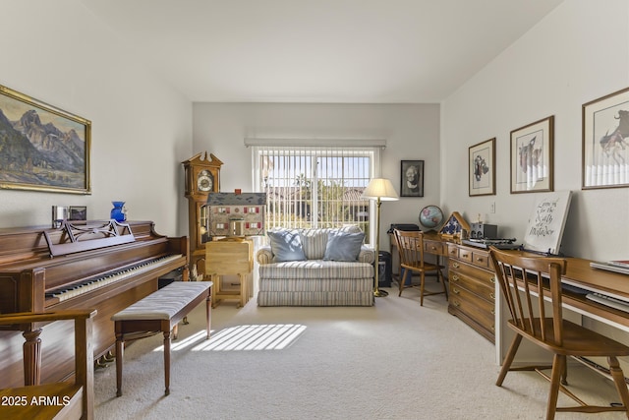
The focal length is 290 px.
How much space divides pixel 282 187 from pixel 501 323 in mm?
3202

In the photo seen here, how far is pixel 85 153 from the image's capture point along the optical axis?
90.4 inches

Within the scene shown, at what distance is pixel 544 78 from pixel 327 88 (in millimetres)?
2306

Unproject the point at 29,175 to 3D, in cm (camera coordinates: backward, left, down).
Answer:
(-184, 184, -22)

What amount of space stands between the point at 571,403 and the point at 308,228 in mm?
3158

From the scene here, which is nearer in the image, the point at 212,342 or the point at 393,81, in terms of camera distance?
the point at 212,342

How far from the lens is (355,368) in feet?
6.71

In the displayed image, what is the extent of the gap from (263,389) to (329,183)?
3.09 m

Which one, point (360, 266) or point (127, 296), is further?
point (360, 266)

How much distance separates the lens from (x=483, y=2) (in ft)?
7.27

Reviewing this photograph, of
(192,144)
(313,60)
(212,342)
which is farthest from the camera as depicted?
(192,144)

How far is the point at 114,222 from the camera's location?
2.12 m

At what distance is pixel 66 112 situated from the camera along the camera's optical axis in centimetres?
212

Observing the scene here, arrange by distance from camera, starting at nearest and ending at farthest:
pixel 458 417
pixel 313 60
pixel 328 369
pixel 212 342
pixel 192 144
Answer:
1. pixel 458 417
2. pixel 328 369
3. pixel 212 342
4. pixel 313 60
5. pixel 192 144

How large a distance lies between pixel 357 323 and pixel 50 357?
232 cm

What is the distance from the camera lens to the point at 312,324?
283 cm

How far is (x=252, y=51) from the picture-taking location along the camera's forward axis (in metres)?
2.92

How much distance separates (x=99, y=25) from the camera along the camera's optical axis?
247cm

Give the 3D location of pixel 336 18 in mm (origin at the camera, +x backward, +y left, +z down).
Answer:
(-2396, -186, -1611)

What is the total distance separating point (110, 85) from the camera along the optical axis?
2617 mm

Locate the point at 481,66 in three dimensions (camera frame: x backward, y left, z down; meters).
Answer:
(-3.25, -1.90, -1.64)

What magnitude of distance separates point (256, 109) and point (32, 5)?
8.70 feet

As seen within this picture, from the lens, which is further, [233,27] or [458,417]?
[233,27]
